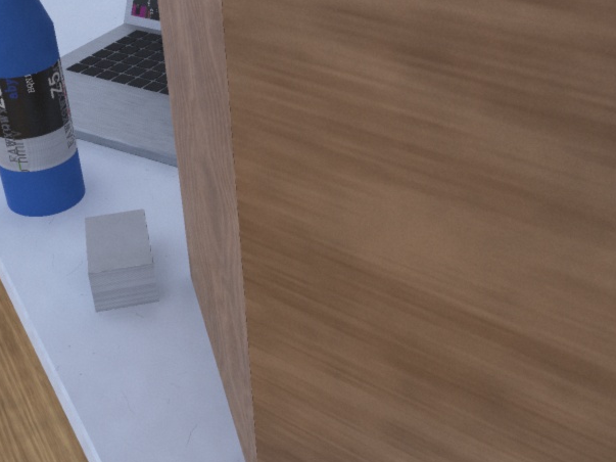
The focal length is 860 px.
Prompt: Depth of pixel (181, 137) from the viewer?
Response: 484 millimeters.

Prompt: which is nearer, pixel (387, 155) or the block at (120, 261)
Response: Pixel (387, 155).

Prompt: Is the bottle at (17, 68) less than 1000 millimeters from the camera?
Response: Yes.

